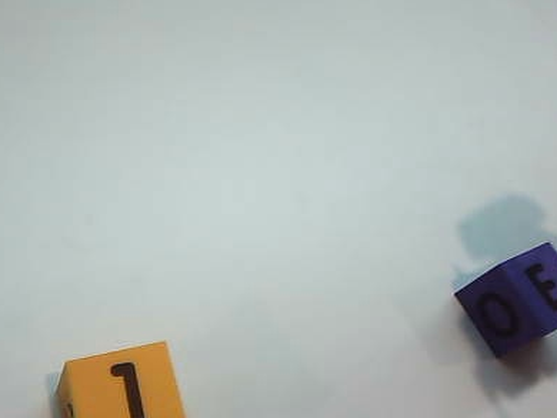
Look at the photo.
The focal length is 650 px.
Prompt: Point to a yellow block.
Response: (x=110, y=398)

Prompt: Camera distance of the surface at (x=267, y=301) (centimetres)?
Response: 42.1

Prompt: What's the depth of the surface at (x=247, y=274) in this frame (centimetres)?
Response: 42.6

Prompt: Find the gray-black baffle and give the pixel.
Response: no gray-black baffle in view

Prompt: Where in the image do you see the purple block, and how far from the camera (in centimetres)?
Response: (x=524, y=298), 43.1 centimeters

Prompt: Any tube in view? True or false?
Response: false

